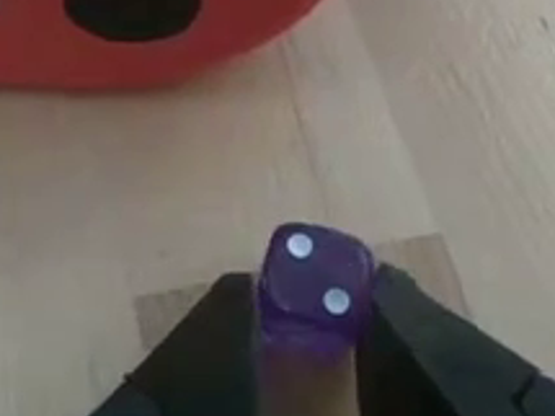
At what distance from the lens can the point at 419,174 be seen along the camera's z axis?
12.9cm

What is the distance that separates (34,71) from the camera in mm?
114

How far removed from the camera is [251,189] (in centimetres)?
12.3

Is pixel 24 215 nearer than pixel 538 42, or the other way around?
pixel 24 215

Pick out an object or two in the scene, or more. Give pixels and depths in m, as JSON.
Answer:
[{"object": "tiny purple die", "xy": [311, 282], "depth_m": 0.103}]

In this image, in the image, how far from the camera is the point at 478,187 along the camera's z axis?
0.13 meters

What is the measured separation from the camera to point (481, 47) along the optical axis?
0.14 m

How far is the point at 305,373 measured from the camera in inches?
4.46

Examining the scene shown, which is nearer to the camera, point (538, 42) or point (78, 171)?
point (78, 171)

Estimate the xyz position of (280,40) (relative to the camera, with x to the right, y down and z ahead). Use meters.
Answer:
(0.000, -0.027, 0.135)

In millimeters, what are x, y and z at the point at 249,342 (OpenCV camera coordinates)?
(-3, 13, 85)

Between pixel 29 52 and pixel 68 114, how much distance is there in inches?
0.59

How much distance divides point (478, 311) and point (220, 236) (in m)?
0.04

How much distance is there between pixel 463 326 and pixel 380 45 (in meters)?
0.06

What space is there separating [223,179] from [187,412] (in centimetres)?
5.8

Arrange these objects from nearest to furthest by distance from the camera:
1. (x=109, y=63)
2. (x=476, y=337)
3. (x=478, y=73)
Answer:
(x=476, y=337)
(x=109, y=63)
(x=478, y=73)

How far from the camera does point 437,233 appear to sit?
125mm

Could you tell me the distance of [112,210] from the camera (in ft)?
0.39
